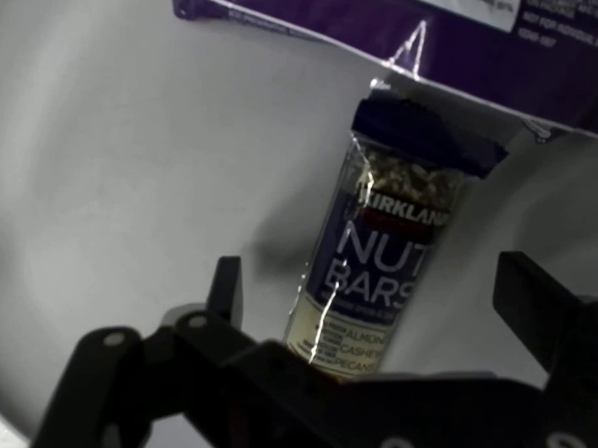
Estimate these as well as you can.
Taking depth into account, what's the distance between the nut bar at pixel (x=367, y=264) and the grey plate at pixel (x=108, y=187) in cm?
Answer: around 9 centimetres
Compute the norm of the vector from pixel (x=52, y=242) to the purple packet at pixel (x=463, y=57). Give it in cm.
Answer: around 15 centimetres
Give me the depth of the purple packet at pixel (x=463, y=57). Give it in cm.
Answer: around 12 centimetres
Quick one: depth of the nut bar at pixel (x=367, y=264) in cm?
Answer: around 16 centimetres
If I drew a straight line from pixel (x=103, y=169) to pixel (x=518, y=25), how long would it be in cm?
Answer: around 13 centimetres
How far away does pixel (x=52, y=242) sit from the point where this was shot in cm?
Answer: around 17 centimetres
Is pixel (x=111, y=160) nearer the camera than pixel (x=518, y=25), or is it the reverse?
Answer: pixel (x=518, y=25)
